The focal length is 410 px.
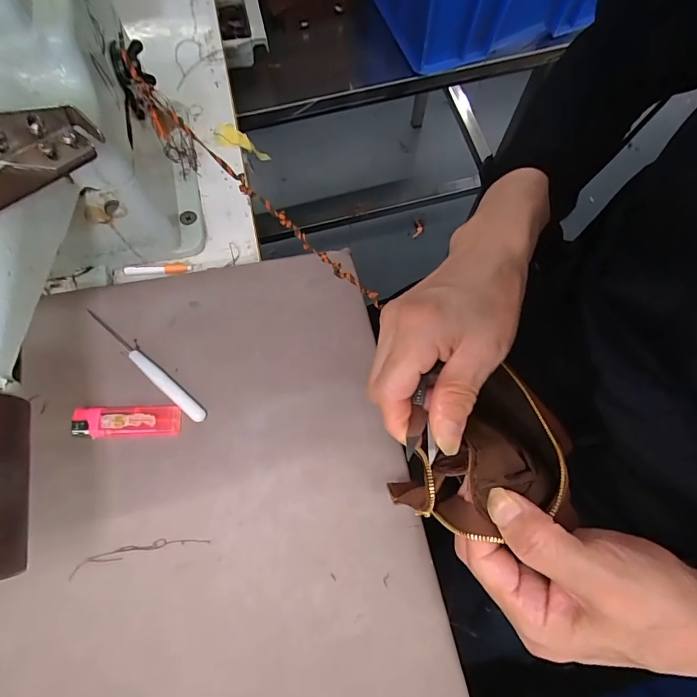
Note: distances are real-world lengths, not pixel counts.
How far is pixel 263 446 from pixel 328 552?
0.305 ft

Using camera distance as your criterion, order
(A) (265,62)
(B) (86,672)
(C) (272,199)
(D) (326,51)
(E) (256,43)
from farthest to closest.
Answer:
(C) (272,199)
(D) (326,51)
(A) (265,62)
(E) (256,43)
(B) (86,672)

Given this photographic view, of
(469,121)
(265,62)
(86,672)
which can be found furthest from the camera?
(469,121)

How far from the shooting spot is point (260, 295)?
0.362 metres

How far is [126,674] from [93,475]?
13.6cm

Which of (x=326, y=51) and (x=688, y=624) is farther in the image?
(x=326, y=51)

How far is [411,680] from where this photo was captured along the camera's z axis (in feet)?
0.905

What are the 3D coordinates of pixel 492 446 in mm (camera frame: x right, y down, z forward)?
(85, 57, 242)

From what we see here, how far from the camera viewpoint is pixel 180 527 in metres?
0.302

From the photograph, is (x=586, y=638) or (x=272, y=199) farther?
(x=272, y=199)

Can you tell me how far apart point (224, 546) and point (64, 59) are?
326 mm

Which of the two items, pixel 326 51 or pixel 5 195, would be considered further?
pixel 326 51

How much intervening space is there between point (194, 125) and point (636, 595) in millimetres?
525

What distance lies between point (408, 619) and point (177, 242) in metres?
0.361

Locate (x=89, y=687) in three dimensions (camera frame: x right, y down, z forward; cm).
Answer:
(-17.2, 22.5, 27.2)

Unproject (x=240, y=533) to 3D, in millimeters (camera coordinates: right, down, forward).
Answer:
(-80, 137, 304)

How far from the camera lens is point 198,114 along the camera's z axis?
451mm

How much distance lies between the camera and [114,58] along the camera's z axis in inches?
11.76

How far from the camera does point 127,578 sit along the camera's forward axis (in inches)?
11.45

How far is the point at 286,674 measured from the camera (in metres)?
0.277

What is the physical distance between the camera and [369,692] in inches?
10.92

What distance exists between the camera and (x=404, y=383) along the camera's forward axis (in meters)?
0.225

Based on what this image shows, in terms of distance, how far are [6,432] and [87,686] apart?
0.204m
